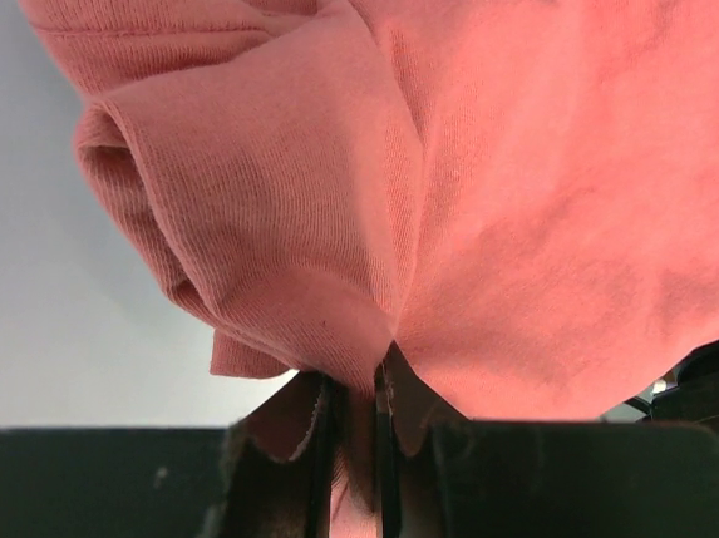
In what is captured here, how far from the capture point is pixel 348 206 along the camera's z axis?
0.135 meters

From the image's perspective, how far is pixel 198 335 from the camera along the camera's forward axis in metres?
0.313

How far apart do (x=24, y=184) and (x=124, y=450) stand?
21.3cm

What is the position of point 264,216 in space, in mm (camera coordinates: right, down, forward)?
(-24, -13, 123)

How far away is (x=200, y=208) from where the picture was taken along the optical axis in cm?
11.5

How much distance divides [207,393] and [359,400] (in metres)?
0.239

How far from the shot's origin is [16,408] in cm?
19.5

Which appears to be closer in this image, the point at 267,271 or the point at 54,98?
the point at 267,271

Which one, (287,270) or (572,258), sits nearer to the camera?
(287,270)

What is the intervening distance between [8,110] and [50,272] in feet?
0.217

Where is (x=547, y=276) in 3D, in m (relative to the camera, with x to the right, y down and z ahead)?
(0.097, 0.004, 0.252)

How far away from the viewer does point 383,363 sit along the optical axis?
0.116 meters

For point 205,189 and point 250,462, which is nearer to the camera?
point 250,462

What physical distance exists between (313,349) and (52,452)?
3.34 inches

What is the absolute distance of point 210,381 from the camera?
32.4 centimetres

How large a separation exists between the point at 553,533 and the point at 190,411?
11.98 inches

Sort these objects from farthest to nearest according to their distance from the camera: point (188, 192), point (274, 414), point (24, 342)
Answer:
1. point (24, 342)
2. point (188, 192)
3. point (274, 414)

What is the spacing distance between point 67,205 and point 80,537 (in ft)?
0.747

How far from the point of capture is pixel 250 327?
12.3cm

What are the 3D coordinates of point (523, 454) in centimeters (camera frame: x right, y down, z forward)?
(1.1, 1.2, 3.2)

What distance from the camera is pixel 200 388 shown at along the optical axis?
31.2cm

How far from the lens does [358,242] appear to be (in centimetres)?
13.9

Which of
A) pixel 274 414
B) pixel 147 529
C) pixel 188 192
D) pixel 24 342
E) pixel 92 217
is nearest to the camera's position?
pixel 147 529
